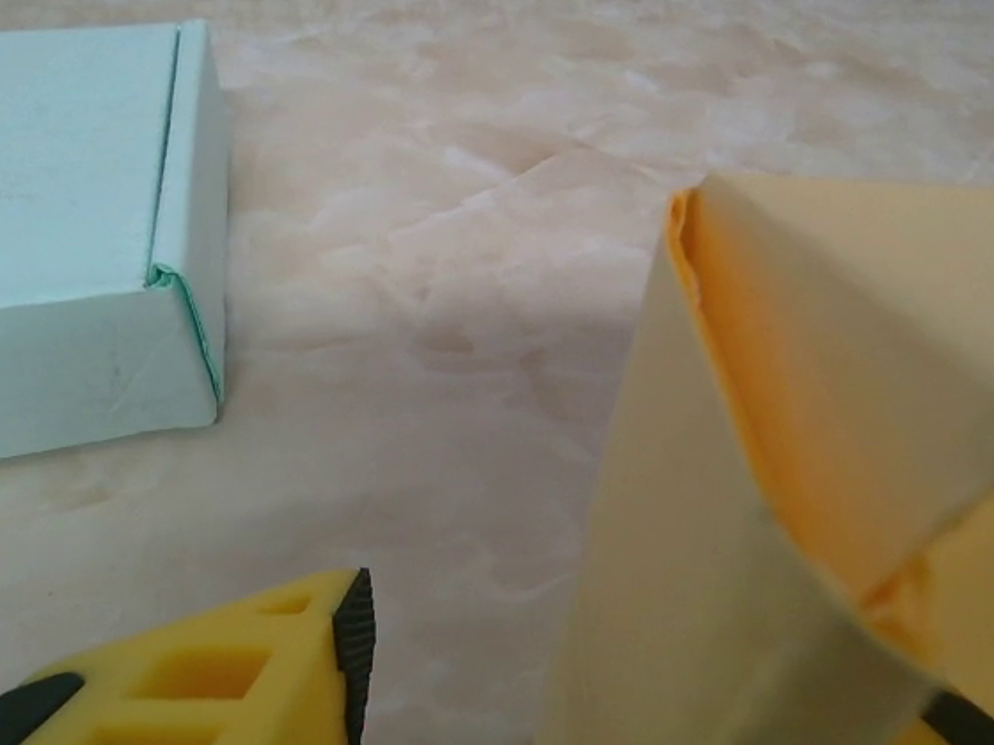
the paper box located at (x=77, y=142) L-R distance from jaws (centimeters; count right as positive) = -8.8
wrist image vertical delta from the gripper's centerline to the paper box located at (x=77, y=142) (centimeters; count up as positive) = 4.7
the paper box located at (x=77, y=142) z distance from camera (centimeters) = 15.0
